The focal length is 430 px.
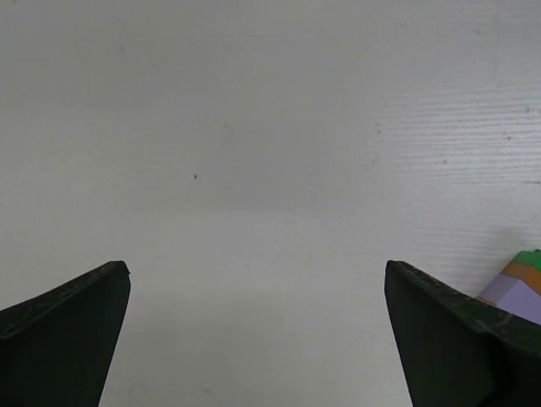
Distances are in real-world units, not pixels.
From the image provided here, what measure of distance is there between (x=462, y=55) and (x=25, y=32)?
12.18 inches

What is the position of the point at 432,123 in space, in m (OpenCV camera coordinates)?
(0.101, -0.050, 0.272)

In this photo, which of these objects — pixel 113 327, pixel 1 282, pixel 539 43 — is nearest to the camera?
pixel 113 327

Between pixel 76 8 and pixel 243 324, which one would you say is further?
pixel 76 8

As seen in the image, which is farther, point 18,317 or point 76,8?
point 76,8

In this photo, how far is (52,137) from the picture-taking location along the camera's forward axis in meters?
0.317

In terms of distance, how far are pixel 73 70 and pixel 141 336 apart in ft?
0.650

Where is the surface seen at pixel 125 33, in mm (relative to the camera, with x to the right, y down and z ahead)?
(-104, -121, 312)

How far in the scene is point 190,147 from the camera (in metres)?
0.298

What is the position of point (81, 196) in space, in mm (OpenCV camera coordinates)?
(-136, -5, 310)

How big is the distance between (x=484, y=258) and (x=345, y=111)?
4.96 inches

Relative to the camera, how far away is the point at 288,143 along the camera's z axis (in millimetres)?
287

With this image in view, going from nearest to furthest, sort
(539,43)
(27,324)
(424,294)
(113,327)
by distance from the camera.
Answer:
1. (27,324)
2. (424,294)
3. (113,327)
4. (539,43)

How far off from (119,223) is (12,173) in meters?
0.095

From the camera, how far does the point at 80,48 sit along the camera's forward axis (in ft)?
1.041

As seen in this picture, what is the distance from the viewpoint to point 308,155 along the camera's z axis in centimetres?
28.4

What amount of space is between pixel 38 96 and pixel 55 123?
0.083 feet

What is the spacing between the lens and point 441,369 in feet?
0.329

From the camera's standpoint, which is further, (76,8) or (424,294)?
(76,8)

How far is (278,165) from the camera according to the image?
0.287 m

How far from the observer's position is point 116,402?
297mm

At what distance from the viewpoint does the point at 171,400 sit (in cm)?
29.0

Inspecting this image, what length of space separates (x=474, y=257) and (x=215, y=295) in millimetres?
167
